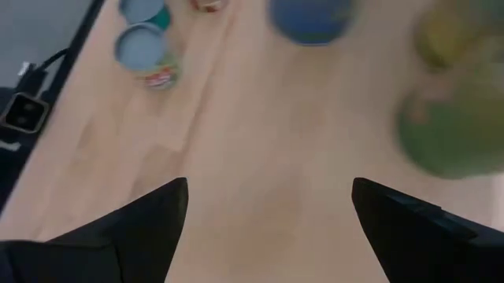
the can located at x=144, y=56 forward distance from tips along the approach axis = 22 cm
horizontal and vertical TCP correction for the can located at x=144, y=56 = left by 14 cm / up by 5 cm
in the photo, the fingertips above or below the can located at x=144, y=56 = below
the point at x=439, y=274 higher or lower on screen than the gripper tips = lower
